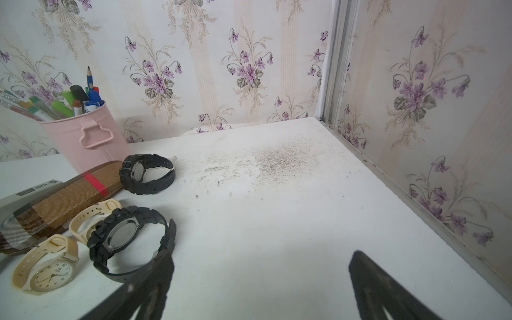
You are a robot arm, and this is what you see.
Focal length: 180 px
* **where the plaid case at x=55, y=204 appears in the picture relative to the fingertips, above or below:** Above.
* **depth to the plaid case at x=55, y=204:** 24.5 centimeters.
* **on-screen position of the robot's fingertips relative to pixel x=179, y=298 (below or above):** Above.
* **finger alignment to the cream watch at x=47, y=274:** Left: 21.7 centimeters, down: 9.3 centimeters.
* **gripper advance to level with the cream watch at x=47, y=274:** 5.1 centimeters.
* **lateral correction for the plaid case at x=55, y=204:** Left.
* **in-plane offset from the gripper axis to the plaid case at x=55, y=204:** Left: 27.9 centimeters, down: 7.4 centimeters.
